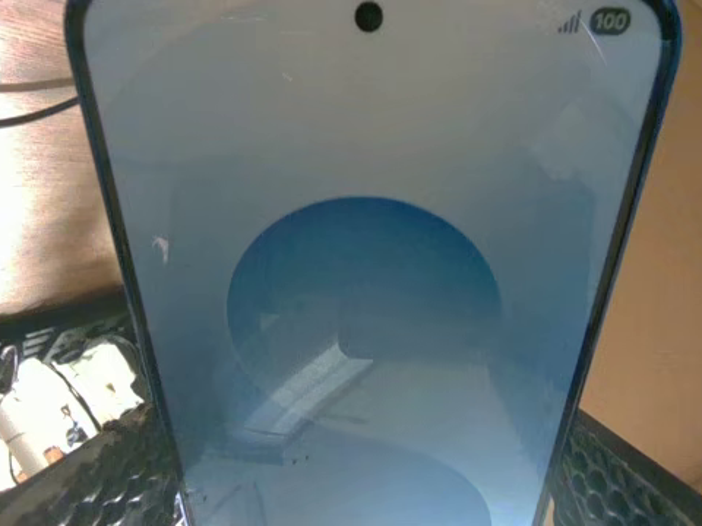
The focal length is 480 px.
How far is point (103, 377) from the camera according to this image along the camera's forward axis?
53.6cm

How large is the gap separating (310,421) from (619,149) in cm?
6.4

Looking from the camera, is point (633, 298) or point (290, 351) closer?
point (290, 351)

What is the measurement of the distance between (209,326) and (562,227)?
0.055m

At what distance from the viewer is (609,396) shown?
0.833 m

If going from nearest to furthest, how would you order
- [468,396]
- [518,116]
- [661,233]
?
[518,116]
[468,396]
[661,233]

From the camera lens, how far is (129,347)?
55.0 centimetres

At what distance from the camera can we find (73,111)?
0.996 feet

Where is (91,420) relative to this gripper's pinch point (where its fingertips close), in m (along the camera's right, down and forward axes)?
(-0.287, 0.138, 0.434)

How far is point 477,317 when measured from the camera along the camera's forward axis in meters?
0.073

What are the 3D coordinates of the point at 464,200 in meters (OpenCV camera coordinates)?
(0.016, -0.009, 0.065)

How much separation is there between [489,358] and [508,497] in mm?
34

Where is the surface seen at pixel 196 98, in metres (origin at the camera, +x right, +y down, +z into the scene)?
(-0.020, -0.021, 0.062)

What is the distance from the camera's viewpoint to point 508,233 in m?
0.067

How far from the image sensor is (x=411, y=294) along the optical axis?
7.2 centimetres

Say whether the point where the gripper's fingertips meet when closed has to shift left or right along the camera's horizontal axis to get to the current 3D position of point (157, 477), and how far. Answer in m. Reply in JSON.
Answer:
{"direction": "left", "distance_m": 0.037}

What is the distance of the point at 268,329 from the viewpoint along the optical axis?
7.5 cm

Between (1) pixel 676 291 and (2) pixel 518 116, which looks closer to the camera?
(2) pixel 518 116

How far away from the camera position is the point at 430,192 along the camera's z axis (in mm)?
65

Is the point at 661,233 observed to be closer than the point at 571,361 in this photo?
No

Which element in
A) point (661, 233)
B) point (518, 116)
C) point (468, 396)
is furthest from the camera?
point (661, 233)

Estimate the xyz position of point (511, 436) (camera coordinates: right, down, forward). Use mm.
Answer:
(29, 31, 83)

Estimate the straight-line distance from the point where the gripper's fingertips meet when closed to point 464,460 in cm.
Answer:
1.9

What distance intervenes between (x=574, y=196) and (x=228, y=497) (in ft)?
0.269

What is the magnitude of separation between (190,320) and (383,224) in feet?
0.112

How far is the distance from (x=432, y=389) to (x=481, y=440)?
0.015 meters

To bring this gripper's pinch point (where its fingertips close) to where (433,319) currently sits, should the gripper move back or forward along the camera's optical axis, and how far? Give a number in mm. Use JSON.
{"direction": "back", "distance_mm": 22}
